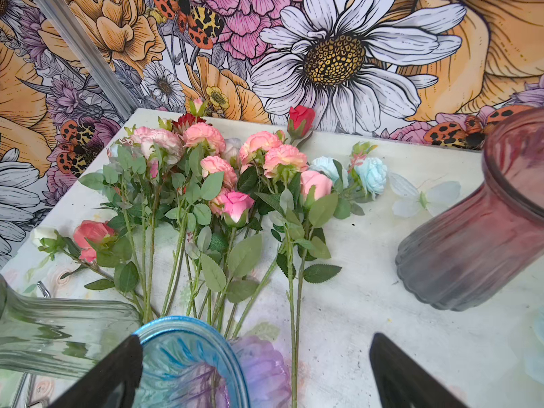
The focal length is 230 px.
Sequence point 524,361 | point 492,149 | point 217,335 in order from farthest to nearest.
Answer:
point 524,361, point 492,149, point 217,335

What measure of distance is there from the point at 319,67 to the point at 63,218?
2.086 ft

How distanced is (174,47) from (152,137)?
0.223 m

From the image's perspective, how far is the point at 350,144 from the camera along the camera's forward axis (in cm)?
48.6

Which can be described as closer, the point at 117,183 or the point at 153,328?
the point at 153,328

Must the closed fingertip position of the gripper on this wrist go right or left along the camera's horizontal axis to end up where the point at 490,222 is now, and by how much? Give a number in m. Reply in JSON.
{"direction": "right", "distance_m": 0.180}

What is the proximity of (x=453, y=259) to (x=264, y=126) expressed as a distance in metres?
0.436

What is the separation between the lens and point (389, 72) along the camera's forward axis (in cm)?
40.1

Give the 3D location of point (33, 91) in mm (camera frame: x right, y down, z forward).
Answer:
(-561, -247, 501)

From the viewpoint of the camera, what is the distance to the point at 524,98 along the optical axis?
37.1cm

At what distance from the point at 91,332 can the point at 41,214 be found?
0.486m

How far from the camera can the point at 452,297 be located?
27.4 cm

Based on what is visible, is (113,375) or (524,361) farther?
(524,361)

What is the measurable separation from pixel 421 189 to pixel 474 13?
0.222 meters

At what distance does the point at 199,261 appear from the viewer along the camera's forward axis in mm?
356

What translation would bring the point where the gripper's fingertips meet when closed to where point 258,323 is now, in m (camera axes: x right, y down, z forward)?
(-0.015, 0.114, 0.243)

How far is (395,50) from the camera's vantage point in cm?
37.4

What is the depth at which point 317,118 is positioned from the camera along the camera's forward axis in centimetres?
52.5

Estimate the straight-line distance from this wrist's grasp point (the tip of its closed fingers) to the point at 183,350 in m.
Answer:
0.088

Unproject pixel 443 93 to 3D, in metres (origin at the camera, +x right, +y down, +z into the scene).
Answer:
(0.275, -0.166, 0.400)

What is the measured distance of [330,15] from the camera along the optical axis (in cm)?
36.6

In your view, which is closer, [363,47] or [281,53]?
[363,47]

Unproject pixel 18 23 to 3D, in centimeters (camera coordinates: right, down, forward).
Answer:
(-54.6, -36.3, 46.3)

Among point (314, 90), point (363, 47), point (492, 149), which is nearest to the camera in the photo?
point (492, 149)

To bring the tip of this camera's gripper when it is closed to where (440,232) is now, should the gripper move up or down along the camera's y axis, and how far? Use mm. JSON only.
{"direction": "up", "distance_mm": 26}

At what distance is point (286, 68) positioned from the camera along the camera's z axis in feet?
1.491

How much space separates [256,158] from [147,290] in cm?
28.7
